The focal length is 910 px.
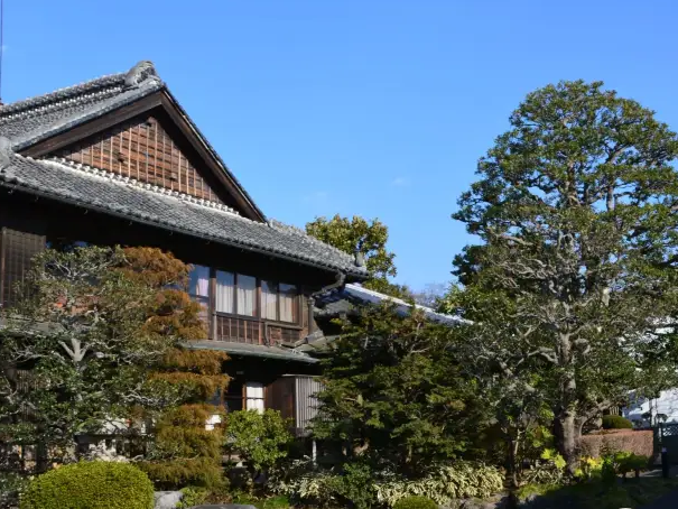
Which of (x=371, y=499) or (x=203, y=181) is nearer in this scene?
(x=371, y=499)

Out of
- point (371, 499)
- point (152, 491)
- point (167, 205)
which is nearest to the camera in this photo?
point (152, 491)

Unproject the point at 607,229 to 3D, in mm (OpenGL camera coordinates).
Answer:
(6271, 588, -21056)

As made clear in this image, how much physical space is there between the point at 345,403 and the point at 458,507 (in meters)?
3.11

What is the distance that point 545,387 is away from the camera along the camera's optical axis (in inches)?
730

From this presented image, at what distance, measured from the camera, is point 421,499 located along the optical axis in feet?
59.2

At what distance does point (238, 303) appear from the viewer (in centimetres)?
2404

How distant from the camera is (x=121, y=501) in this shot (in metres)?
14.1

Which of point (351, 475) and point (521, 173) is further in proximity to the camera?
point (521, 173)

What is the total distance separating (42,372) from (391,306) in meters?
7.61

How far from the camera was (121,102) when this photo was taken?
72.9ft

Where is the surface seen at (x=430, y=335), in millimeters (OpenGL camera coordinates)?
(1961, -1733, -19340)

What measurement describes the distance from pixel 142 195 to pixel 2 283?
5085 mm

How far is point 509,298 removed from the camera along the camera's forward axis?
863 inches

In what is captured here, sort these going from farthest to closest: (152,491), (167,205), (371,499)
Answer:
(167,205) → (371,499) → (152,491)

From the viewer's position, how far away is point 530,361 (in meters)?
19.5

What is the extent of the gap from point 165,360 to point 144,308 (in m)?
1.25

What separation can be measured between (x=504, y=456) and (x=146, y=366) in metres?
8.43

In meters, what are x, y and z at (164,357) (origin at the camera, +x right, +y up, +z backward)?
(-3.33, -1.96, -17.36)

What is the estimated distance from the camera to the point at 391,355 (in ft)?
64.0

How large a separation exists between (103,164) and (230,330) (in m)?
5.24

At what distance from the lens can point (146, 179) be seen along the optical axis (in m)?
23.5

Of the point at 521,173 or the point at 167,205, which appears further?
the point at 521,173
